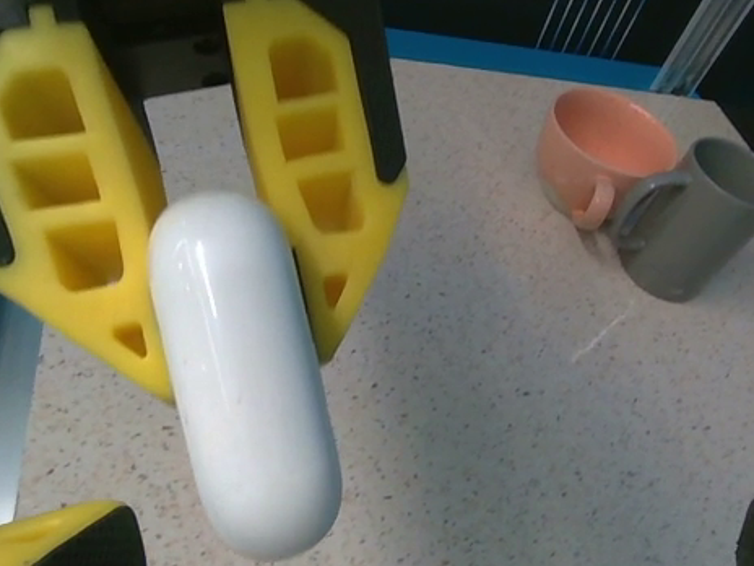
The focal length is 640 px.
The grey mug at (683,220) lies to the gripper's right.
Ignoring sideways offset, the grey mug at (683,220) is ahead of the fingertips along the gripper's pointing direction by 385 mm.
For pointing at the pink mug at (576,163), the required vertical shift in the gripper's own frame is down.
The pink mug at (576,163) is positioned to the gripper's right.
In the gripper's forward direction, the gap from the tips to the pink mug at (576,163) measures 432 mm.
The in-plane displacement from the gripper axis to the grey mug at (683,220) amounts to 186 mm right and 88 mm down.
